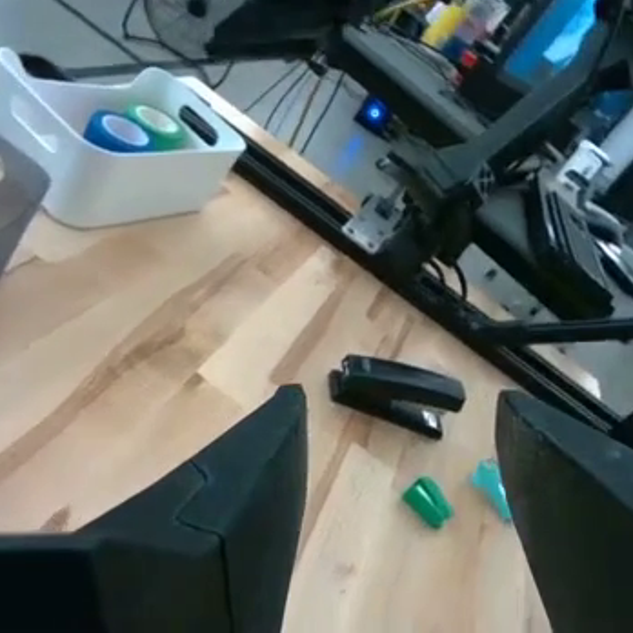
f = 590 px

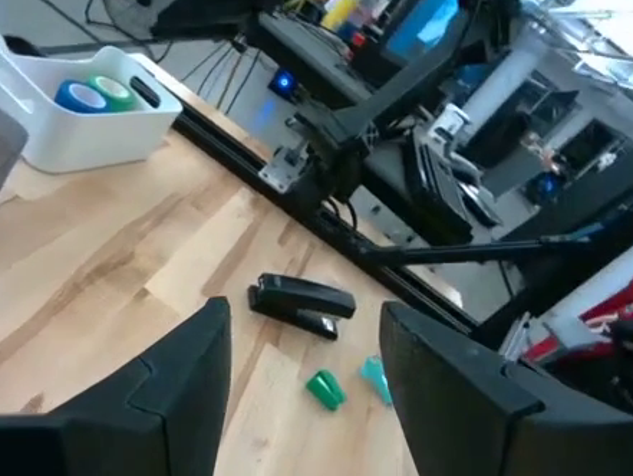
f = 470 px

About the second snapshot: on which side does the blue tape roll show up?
left
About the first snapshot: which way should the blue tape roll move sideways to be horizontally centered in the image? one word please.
right
